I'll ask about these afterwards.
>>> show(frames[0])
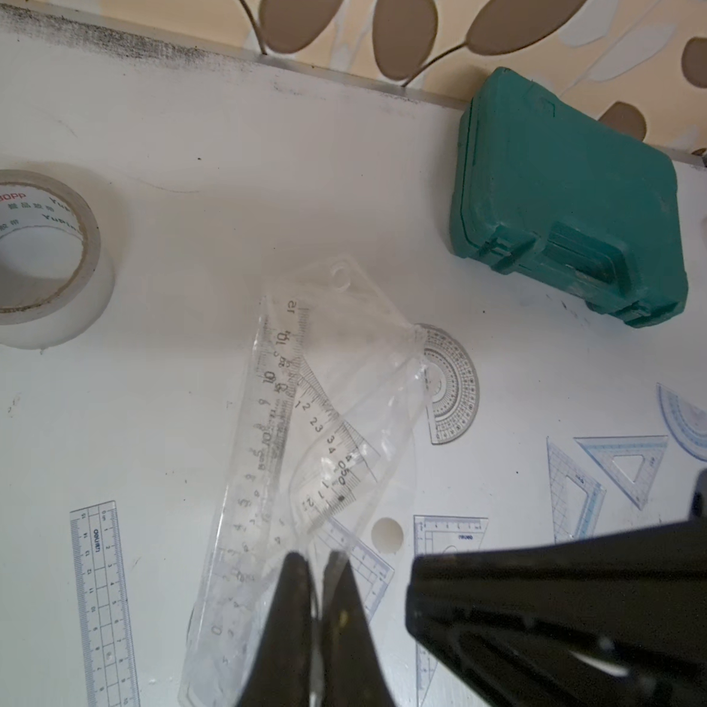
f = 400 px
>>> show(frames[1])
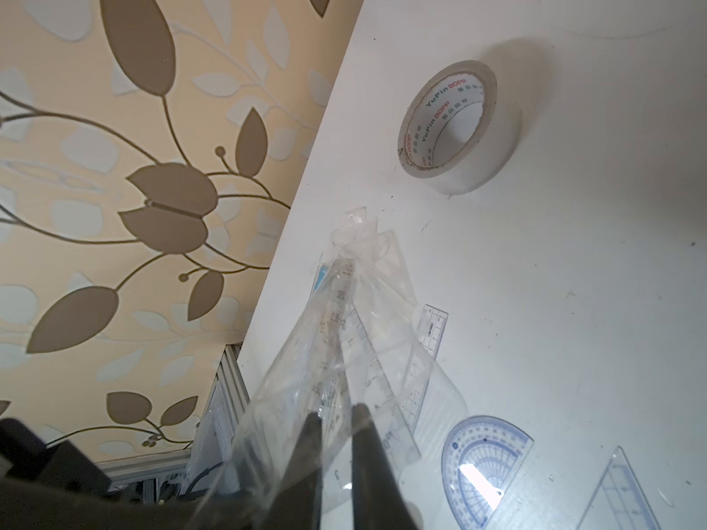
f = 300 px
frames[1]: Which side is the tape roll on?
Right

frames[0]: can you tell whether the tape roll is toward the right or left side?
Left

